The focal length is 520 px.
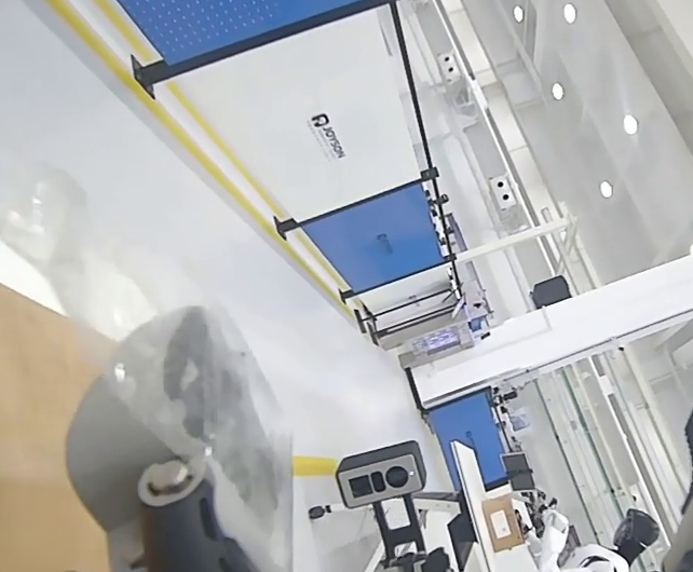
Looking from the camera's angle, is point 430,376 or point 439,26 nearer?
point 430,376

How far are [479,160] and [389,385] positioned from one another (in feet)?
12.009

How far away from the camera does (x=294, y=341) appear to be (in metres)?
3.220

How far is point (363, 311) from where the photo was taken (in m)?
5.157

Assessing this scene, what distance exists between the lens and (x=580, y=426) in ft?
23.917

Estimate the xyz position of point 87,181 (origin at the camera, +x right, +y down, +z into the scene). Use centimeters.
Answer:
(-79.0, -31.9, 181.9)

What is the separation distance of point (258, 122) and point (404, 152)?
0.839 meters

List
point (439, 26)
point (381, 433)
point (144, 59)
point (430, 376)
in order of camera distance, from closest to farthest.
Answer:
1. point (144, 59)
2. point (381, 433)
3. point (430, 376)
4. point (439, 26)

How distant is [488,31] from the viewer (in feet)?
26.640

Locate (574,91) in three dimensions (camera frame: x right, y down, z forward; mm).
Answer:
(3416, -3001, 7477)

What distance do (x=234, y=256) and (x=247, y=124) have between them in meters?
0.657

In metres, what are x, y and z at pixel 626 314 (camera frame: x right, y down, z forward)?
(3.382, 0.328, 5.753)

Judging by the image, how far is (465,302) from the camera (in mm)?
6114

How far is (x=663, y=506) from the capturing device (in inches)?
250.19

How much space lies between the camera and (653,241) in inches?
262.55

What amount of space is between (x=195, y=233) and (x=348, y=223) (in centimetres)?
141.7

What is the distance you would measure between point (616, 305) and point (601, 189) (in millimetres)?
2274

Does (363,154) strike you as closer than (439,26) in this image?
Yes

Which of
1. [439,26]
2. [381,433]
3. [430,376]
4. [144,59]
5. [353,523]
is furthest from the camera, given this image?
[439,26]

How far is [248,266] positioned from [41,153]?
140.9cm

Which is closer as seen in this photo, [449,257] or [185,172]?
[185,172]

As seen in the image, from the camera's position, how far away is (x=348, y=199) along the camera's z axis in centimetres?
345.1

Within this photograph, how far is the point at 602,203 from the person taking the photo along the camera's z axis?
7.175 m
